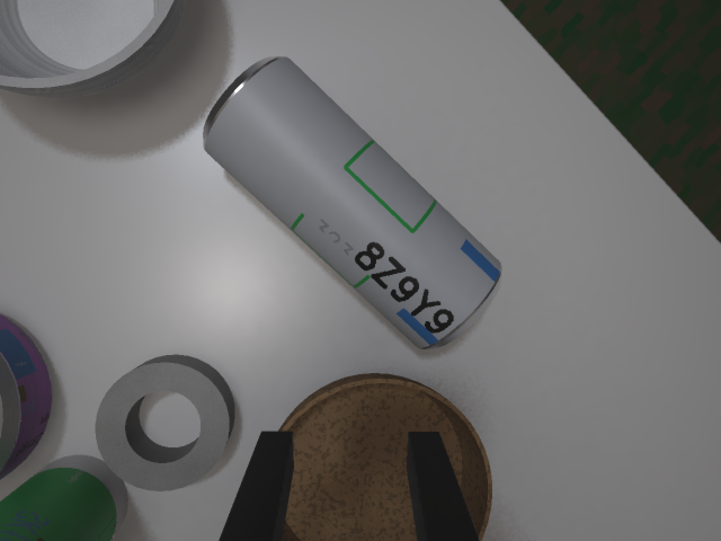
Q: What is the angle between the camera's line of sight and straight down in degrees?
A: 7
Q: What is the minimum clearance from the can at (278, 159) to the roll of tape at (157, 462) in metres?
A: 0.073
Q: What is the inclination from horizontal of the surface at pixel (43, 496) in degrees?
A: 90
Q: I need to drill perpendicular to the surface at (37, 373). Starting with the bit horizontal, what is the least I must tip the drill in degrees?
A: 0
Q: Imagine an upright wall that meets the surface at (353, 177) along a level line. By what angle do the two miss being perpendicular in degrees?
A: 9
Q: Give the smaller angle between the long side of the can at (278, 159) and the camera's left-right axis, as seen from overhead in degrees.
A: 43
